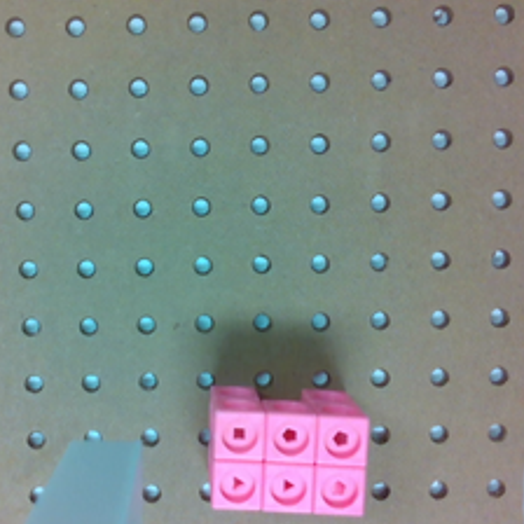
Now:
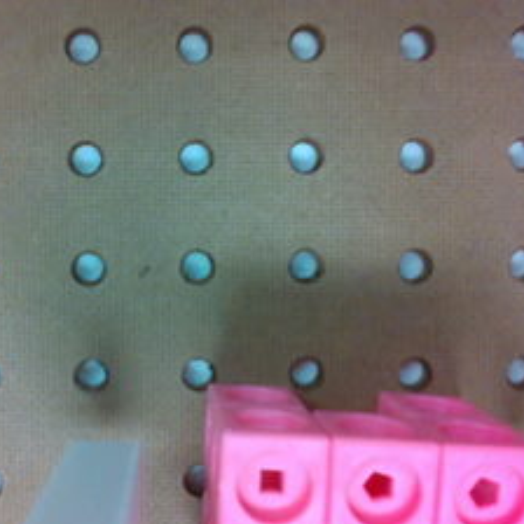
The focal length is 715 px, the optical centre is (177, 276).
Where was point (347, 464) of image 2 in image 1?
[274, 425]
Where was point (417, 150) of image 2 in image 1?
[321, 259]
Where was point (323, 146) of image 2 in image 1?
[271, 259]
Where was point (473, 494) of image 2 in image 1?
[335, 439]
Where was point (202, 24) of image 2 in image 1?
[205, 196]
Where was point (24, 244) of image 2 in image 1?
[112, 312]
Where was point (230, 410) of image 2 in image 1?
[220, 399]
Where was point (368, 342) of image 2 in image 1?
[296, 362]
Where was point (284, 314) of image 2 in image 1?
[251, 348]
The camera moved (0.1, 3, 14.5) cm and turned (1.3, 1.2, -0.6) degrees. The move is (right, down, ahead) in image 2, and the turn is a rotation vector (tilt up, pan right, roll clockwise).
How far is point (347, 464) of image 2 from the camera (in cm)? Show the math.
In image 1: (274, 425)
Lens distortion: small
Without the rotation = (274, 425) rotated by (-1.3, -1.2, 0.6) degrees = (258, 443)
Shift in x = 258 − 347 = -89 px
Pixels from centre = 258 − 177 = 81 px
Depth = (focal length × move right − pixels from centre × move ahead) ÷ shift = (715 × 0.1 − 81 × 14.5) ÷ (-89) = (71.5 − 1174.5) ÷ (-89) = -1103 ÷ (-89) = 12.4 cm
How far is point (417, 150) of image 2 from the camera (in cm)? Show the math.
In image 1: (321, 259)
Lens distortion: small
Without the rotation = (321, 259) rotated by (-1.3, -1.2, 0.6) degrees = (306, 277)
Shift in y = 277 − 150 = 127 px
Pixels from centre = 277 − 276 = 1 px
Depth = (focal length × move down − pixels from centre × move ahead) ÷ shift = (715 × 3 − 1 × 14.5) ÷ 127 = (2145 − 14.5) ÷ 127 = 2130.5 ÷ 127 = 16.8 cm
